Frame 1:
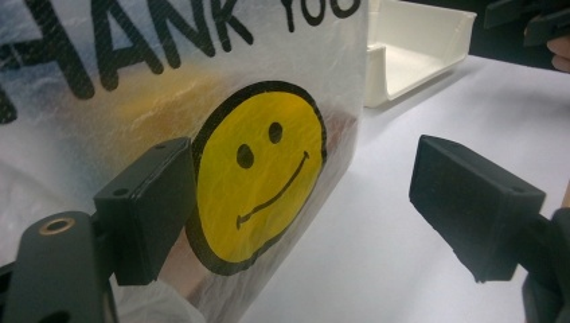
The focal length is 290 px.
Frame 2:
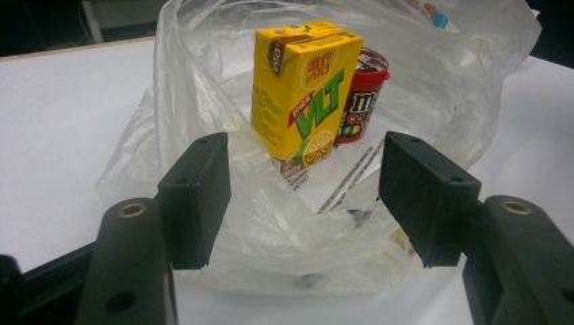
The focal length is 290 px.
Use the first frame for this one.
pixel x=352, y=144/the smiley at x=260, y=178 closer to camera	smiley at x=260, y=178
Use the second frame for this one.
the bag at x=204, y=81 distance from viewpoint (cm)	14.3
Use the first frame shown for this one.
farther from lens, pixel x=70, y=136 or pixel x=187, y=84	pixel x=187, y=84
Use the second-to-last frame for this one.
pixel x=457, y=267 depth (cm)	19.8
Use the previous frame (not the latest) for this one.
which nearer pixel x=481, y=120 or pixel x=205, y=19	pixel x=205, y=19
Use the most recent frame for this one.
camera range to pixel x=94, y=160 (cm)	23.3
